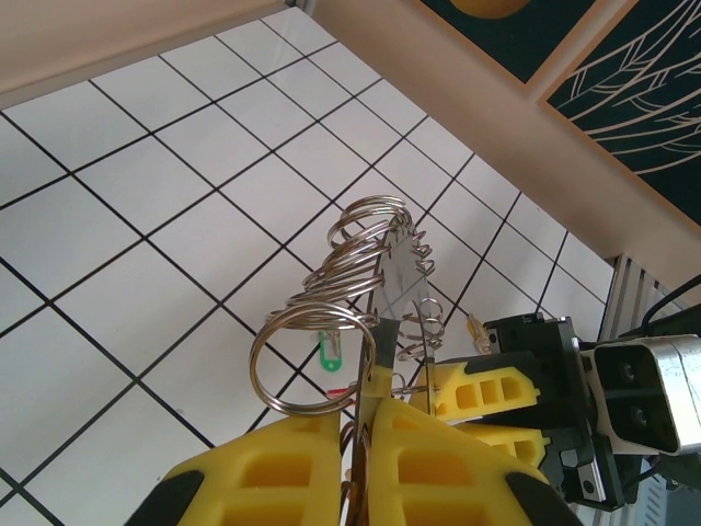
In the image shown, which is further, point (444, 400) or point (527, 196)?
point (527, 196)

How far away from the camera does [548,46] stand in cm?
62.9

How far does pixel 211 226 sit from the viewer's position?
0.462 meters

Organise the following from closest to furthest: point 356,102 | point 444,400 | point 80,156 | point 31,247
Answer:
point 444,400
point 31,247
point 80,156
point 356,102

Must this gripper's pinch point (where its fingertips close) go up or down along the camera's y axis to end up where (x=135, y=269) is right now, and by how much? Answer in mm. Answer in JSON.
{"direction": "up", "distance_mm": 31}

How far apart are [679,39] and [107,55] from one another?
2.364 ft

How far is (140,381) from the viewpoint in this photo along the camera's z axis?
36.1 cm

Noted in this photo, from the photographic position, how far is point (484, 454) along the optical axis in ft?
0.224

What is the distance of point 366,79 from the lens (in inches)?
27.87

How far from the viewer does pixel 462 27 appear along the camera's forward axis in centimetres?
67.5

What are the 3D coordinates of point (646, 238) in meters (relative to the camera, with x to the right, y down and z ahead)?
(0.492, -0.045, 0.707)

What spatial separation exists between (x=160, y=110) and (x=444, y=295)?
0.410 meters

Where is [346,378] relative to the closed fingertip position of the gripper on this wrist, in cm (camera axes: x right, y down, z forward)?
(-0.3, 7.9, 34.1)

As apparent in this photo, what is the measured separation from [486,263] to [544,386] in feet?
1.301

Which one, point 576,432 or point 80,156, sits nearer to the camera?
point 576,432

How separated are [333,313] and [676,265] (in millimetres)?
823

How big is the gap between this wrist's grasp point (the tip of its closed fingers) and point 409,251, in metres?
0.052

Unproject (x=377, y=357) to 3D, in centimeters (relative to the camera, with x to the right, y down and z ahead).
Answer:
(0.6, 2.0, 9.3)

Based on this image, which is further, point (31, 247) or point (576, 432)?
point (31, 247)

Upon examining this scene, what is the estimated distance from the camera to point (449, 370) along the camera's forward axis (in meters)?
0.212

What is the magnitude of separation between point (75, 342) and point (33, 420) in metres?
0.064

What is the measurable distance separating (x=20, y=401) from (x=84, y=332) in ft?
0.216

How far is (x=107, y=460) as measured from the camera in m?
0.326

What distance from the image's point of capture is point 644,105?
1.992 ft

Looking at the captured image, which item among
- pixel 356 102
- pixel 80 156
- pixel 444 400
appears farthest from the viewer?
pixel 356 102

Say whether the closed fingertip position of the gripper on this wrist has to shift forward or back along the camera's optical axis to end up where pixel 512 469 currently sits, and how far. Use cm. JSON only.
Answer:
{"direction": "back", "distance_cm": 3.0}

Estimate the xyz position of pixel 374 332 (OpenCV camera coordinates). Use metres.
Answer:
(0.006, 0.015, 0.097)
